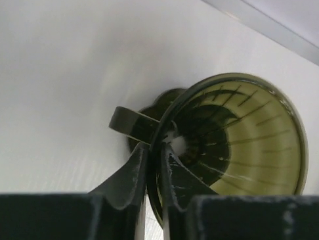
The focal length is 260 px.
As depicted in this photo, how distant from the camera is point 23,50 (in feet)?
0.59

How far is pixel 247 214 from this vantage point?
33 mm

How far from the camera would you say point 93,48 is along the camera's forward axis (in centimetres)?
19.5

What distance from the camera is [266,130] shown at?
0.18 m

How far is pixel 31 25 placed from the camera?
18.0cm

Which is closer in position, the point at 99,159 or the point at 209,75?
the point at 99,159

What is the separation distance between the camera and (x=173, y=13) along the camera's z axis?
217 mm

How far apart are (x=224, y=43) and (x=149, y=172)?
6.55 inches

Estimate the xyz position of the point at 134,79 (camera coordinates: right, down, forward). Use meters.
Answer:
(-0.020, -0.033, 0.207)

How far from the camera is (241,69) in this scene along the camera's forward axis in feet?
0.80

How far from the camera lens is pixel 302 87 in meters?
0.27

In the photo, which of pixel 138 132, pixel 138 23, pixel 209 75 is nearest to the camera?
pixel 138 132

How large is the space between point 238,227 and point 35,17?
19.8 centimetres

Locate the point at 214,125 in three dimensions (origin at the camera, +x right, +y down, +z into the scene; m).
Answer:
(0.041, 0.004, 0.192)

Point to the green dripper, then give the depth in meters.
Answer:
[244,132], 0.187 meters

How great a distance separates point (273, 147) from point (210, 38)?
110mm

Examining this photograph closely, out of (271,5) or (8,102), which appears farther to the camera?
(271,5)

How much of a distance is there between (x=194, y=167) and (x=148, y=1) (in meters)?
0.14
